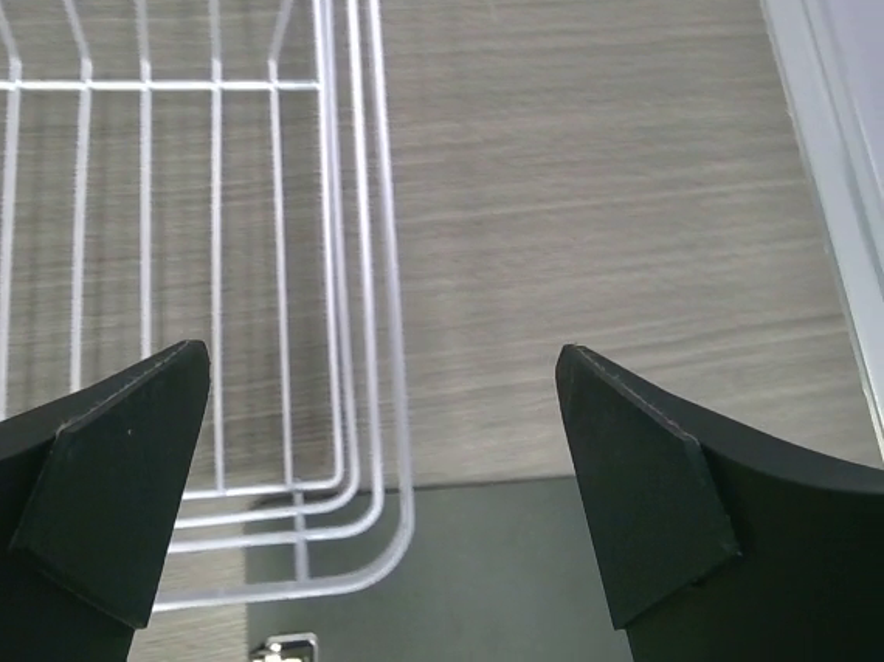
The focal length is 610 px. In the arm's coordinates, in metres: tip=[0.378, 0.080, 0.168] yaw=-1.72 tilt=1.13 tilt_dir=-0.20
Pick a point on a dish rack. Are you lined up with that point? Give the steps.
Dish rack: pixel (51, 151)
Going straight down, the gripper lands at: (351, 403)
Error right in the image ~ -0.152 m
Error up in the image ~ 0.121 m
Image right, in the arm's axes = (cos(yaw), sin(yaw)) = (cos(-1.72), sin(-1.72)) = (-0.149, -0.989)
Image up, in the arm's axes = (-sin(yaw), cos(yaw)) = (0.989, -0.149)
Move = error right * image right + error up * image up = -0.152 * (-0.149, -0.989) + 0.121 * (0.989, -0.149) = (0.142, 0.132) m
New position = tip + move = (0.378, 0.080) + (0.142, 0.132) = (0.520, 0.212) m
Distance to move = sqrt(0.142**2 + 0.132**2) = 0.194 m
Lined up (within 0.02 m)? 0.194 >= 0.02, so no
